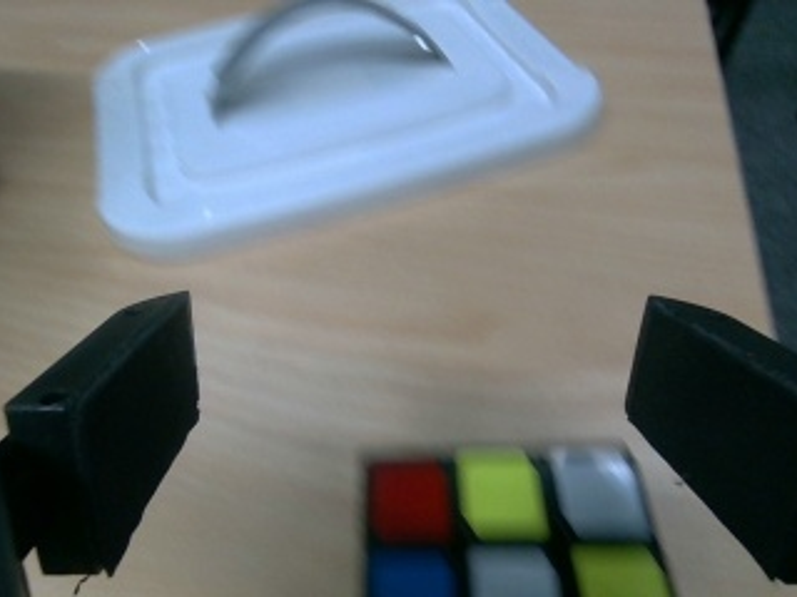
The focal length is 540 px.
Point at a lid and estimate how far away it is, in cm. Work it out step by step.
Pixel: (282, 118)
Edges: (98, 165), (559, 49)
Span in the image = √((559 − 98)² + (165 − 49)²) = 475 px
Real span ≈ 23.5 cm
Distance = focal length × real span / span in the image = 540 × 23.5 / 475 = 26.7 cm
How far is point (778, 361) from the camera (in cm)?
7.0
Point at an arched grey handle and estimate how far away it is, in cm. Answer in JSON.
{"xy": [232, 68], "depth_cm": 25.8}
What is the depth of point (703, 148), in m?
0.241
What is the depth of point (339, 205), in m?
0.231
